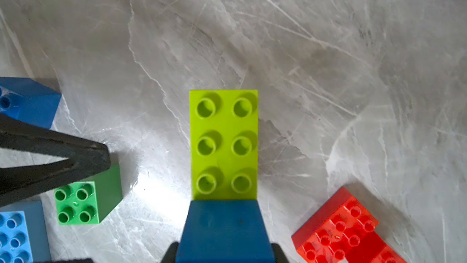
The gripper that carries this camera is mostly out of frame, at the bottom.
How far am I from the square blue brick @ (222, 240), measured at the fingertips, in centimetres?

1.4

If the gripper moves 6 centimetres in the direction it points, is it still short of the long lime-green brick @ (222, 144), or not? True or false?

false

